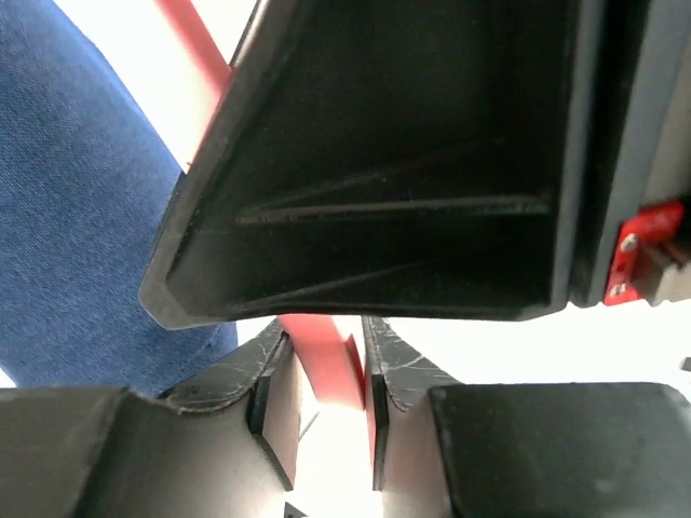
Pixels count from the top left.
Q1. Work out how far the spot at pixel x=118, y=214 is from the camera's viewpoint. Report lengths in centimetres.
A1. approx. 14.3 centimetres

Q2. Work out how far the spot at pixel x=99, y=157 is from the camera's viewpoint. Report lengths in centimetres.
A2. approx. 13.8 centimetres

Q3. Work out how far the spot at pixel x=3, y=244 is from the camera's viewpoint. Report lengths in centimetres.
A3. approx. 12.4 centimetres

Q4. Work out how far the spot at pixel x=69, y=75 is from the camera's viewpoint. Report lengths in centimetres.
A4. approx. 13.1 centimetres

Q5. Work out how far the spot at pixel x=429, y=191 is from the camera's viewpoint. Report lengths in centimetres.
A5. approx. 6.1 centimetres

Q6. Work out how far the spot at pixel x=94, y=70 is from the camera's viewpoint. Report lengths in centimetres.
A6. approx. 13.7 centimetres

